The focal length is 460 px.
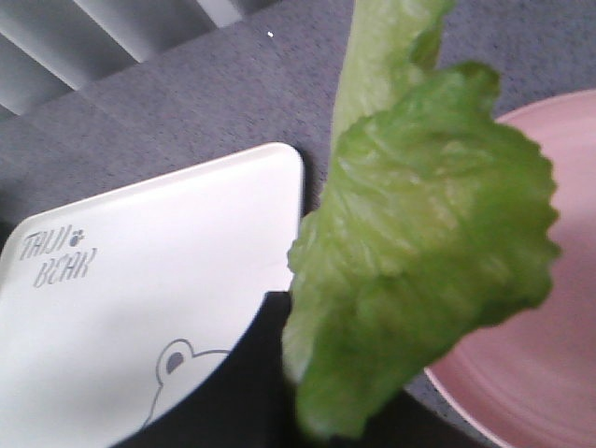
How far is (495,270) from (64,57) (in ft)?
2.26

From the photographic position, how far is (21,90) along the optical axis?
0.69 metres

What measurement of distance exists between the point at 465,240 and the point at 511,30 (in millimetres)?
341

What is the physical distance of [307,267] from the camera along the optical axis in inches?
3.79

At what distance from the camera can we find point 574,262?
0.827 ft

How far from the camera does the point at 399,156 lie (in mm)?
78

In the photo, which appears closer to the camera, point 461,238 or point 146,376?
point 461,238

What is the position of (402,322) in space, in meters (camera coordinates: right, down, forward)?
(0.016, 0.015, 0.072)

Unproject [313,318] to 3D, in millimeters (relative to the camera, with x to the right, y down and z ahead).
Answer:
(3, 17, 82)

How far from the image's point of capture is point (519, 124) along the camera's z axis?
10.93 inches

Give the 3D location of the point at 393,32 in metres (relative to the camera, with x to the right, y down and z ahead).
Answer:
(0.019, -0.038, 0.091)

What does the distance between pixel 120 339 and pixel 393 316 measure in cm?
37.1

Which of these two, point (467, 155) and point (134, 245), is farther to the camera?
point (134, 245)

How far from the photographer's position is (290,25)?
1.600 ft

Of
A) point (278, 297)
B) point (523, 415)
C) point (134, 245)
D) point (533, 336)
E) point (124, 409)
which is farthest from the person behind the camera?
point (134, 245)

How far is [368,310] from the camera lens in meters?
0.07

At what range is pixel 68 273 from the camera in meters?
0.47

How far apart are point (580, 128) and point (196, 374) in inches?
11.69

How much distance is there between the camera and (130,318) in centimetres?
40.0

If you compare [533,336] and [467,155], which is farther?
[533,336]

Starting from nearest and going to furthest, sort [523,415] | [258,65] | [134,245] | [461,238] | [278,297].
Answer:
[461,238]
[278,297]
[523,415]
[134,245]
[258,65]

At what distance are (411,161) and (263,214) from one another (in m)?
0.30

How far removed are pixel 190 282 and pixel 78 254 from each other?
162 millimetres
